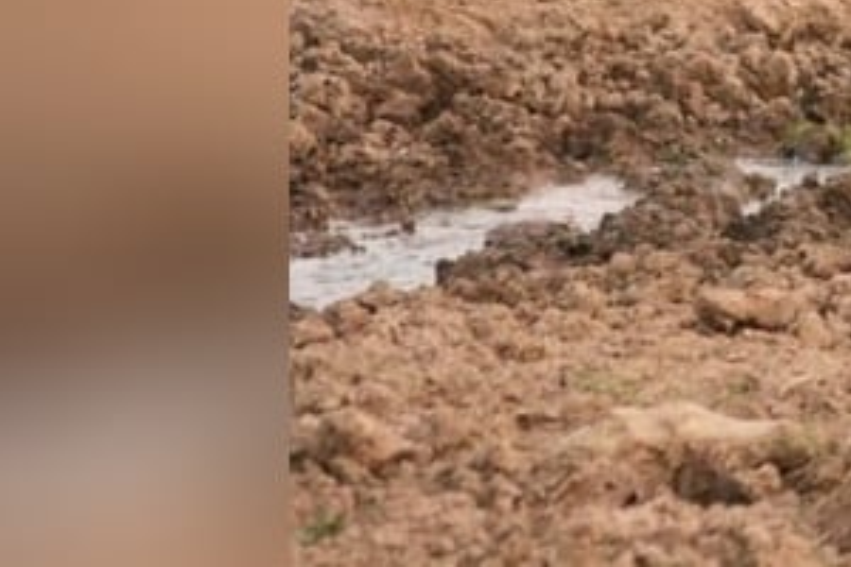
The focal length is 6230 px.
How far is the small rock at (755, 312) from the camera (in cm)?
1296.9
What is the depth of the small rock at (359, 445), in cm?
1044.5
